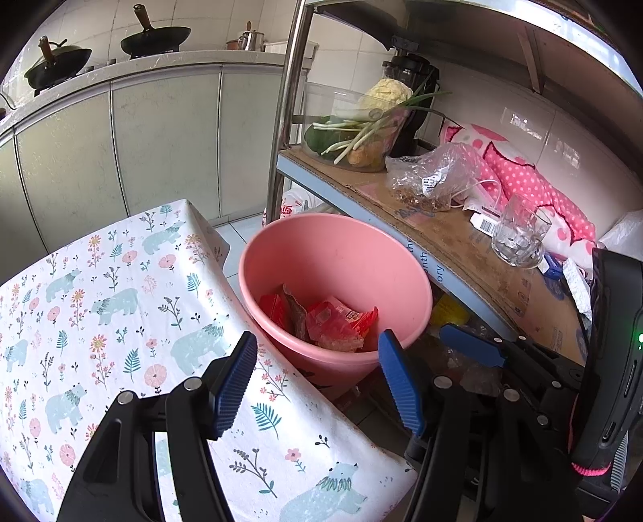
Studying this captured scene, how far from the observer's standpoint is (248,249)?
0.273m

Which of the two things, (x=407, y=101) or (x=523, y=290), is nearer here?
(x=523, y=290)

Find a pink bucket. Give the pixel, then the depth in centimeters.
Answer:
[337, 257], 39.6 centimeters

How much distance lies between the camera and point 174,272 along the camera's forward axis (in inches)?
9.55

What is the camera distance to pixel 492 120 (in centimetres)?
41.9

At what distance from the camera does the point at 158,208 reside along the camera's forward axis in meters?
0.300

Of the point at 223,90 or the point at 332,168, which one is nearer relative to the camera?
the point at 332,168

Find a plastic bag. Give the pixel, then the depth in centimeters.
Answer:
(434,176), 31.2 centimeters

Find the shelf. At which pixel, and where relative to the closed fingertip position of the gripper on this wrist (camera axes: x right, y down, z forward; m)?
(461, 240), offset (0.208, -0.082, 0.189)

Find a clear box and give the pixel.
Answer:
[361, 128]

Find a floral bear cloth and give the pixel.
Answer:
(100, 321)

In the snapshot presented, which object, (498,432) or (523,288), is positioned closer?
(498,432)

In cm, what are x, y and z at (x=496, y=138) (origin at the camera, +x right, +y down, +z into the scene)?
(41.7, -31.8, 40.8)

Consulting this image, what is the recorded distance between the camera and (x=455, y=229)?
0.342 meters

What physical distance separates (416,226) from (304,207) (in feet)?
1.863

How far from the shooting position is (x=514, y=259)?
0.291 metres

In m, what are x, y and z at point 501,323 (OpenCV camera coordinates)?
(0.235, 0.065, 0.254)

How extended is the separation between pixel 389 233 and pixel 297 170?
23.6 cm

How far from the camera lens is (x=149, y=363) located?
0.166 metres

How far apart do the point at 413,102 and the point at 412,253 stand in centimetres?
30.0

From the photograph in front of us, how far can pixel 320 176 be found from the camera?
41.6 cm

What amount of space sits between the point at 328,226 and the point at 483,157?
1.361ft

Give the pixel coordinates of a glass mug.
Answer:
[520, 235]
